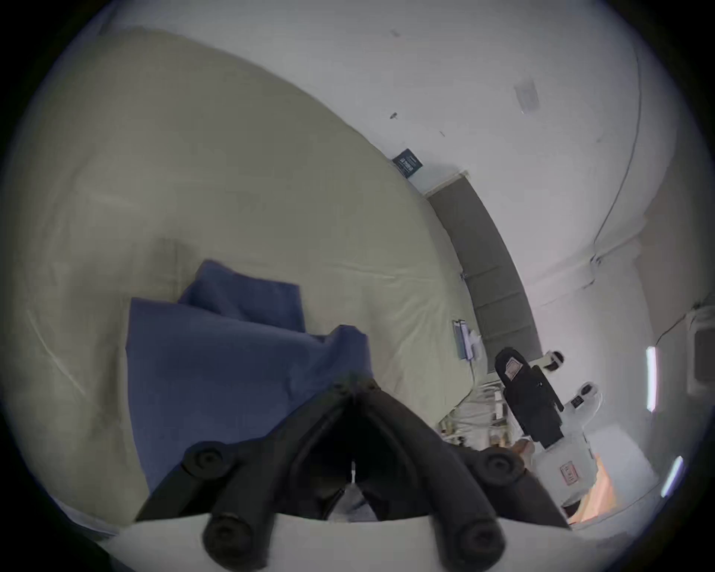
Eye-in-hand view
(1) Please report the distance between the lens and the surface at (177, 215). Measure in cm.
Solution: about 15.2 centimetres
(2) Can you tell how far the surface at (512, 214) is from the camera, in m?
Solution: about 1.645 metres
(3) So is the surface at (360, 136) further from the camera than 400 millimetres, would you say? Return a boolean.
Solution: true
